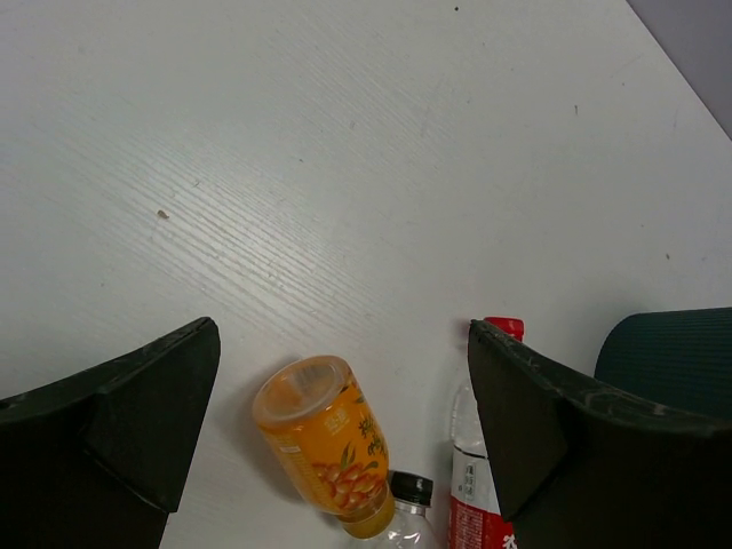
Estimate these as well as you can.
(1) Tell me which of the surface at <88, 167> and the surface at <472, 148> sits nearer to the lens.
Solution: The surface at <88, 167>
(2) At what distance from the camera does the loose orange bottle appear?
Solution: 9.4 inches
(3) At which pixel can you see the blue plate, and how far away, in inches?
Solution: This image doesn't seem to have a blue plate in it.
